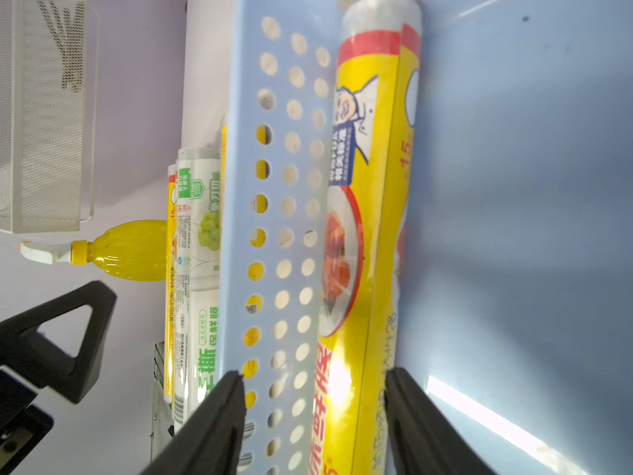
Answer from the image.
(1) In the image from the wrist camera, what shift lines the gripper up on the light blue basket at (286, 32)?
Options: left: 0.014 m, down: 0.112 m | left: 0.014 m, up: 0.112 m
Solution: left: 0.014 m, up: 0.112 m
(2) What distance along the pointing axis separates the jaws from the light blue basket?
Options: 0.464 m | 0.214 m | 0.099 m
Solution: 0.099 m
